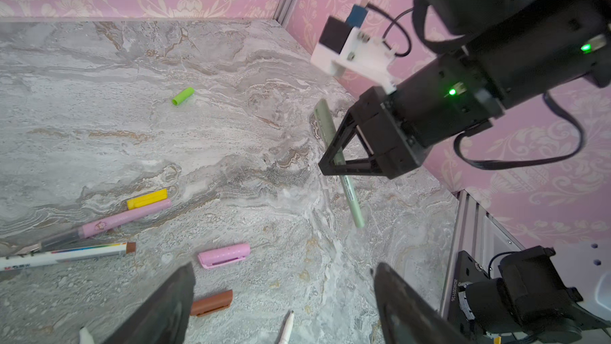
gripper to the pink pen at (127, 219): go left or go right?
Left, no doubt.

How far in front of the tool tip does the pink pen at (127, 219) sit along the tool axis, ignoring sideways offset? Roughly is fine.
About 12 centimeters.

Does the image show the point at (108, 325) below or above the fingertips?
In the image, the point at (108, 325) is below the fingertips.

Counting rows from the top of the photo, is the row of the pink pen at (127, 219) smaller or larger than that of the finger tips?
The row number is smaller for the pink pen at (127, 219).

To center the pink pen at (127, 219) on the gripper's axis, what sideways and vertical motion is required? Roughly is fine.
Move 16 centimeters left and 9 centimeters down.

